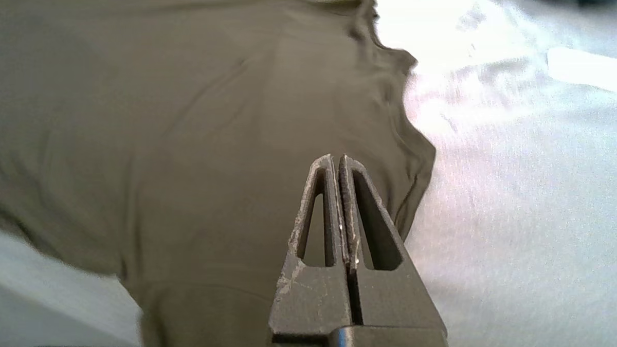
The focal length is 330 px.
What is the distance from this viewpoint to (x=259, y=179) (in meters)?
0.28

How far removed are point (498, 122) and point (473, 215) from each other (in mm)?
115

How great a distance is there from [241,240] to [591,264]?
0.914 ft

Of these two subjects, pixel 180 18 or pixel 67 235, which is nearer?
pixel 67 235

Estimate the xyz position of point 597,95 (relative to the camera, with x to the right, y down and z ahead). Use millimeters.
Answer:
(316, -85, 360)

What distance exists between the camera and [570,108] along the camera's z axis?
0.35 m

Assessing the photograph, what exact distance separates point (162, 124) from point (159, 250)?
0.12m

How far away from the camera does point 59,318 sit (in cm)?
31.2

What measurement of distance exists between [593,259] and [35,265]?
468 mm

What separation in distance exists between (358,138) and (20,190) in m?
0.30

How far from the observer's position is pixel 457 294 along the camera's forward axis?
251 mm

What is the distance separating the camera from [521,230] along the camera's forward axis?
0.27 meters

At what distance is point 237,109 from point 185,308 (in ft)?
0.62

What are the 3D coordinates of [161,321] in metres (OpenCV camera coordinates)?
(-0.132, 0.132, 0.291)

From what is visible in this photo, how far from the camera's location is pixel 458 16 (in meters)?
0.59

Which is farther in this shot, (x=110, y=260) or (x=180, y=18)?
(x=180, y=18)

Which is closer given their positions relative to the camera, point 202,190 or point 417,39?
point 202,190

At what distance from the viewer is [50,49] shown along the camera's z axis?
365 millimetres

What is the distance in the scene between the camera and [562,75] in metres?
0.40

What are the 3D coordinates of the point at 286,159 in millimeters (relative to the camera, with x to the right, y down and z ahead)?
(-19, -12, 293)

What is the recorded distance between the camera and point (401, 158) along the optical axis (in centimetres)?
29.9
